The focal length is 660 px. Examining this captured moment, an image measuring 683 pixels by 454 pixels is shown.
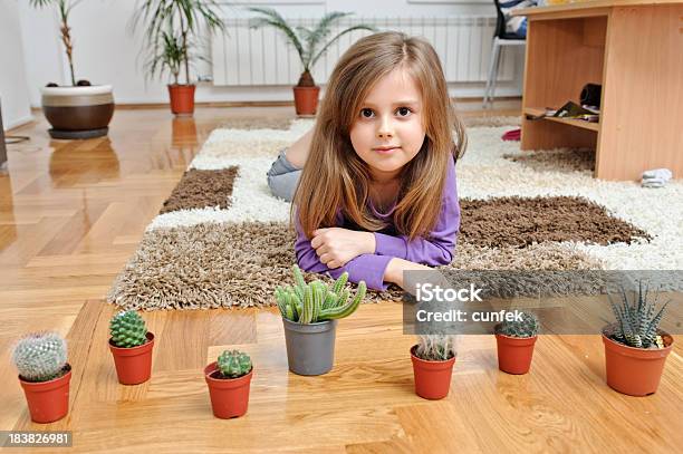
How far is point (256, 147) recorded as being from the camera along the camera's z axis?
9.07 ft

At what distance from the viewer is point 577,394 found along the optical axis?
0.91m

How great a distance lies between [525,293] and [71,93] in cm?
268

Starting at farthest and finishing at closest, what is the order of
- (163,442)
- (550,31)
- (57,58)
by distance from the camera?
(57,58), (550,31), (163,442)

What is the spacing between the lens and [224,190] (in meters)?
2.02

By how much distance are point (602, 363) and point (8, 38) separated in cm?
379

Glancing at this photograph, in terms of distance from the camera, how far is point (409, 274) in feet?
4.04

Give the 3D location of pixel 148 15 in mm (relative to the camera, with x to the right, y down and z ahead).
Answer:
(-1298, -1429, 4465)

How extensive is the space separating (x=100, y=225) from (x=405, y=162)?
0.96 meters

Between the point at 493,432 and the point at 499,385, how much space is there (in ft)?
0.40

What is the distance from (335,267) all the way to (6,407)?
1.96ft

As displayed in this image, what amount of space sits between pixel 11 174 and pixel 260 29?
8.21 feet

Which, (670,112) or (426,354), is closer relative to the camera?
(426,354)

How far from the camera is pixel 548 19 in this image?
8.32ft

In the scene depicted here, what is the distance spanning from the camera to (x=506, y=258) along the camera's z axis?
137cm

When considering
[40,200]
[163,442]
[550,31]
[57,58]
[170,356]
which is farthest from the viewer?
[57,58]

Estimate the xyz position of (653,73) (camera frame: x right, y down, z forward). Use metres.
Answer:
(0.98, -0.49, 2.09)

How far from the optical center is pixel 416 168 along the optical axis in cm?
125

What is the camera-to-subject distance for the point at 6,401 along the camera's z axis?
0.91 m

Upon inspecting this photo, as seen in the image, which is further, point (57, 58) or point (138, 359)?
point (57, 58)

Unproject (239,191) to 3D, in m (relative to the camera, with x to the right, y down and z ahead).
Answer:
(-0.31, -0.11, 2.01)

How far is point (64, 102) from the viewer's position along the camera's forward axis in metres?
3.22

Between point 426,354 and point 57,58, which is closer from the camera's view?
point 426,354
